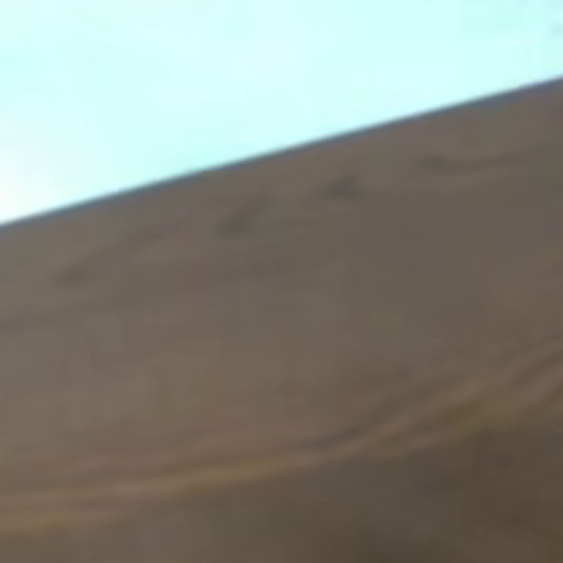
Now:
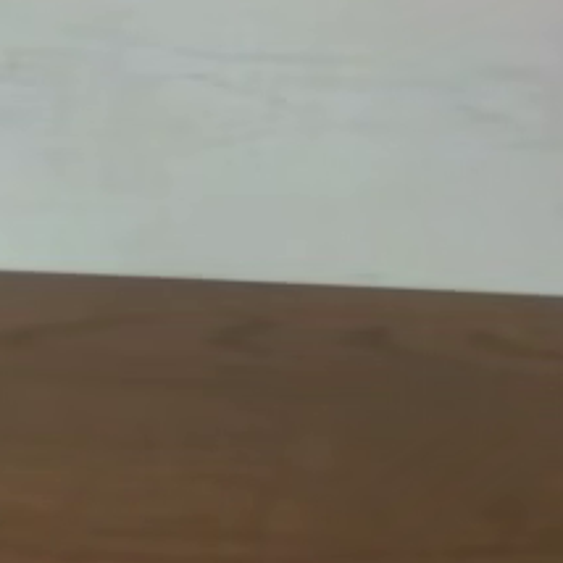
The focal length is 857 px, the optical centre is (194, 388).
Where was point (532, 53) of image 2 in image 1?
out of view
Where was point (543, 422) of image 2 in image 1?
[482, 230]
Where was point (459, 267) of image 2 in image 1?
[400, 97]
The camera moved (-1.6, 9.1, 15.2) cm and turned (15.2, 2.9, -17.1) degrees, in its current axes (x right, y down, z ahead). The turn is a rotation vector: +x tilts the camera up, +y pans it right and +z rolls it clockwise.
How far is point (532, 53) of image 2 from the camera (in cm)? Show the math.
Same point in image 1: out of view, so can't triangulate
Depth by eye ≈ 52.9 cm
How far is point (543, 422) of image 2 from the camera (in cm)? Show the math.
Same point in image 1: (482, 230)
Lens distortion: small
Corrected for the turn = (482, 230) rotated by (-15.2, -2.9, 17.1) degrees = (434, 540)
Parallax in y = 540 − 422 = 118 px
Pixels from centre = 540 − 388 = 152 px
Depth = (focal length × move down − pixels from centre × move ahead) / parallax = (857 × 9.1 − 152 × 15.2) / 118 = (7798.7 − 2310.4) / 118 = 5488.3 / 118 = 46.5 cm
